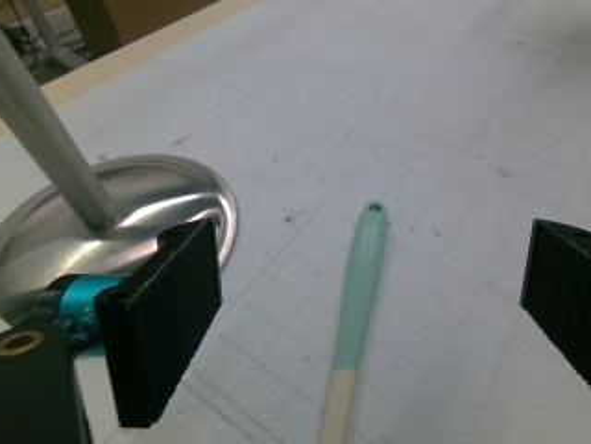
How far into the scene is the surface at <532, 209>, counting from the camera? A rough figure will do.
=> 0.23 m.
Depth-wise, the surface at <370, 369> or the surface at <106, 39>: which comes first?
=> The surface at <370, 369>.
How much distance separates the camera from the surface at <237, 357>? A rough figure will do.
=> 0.19 m.
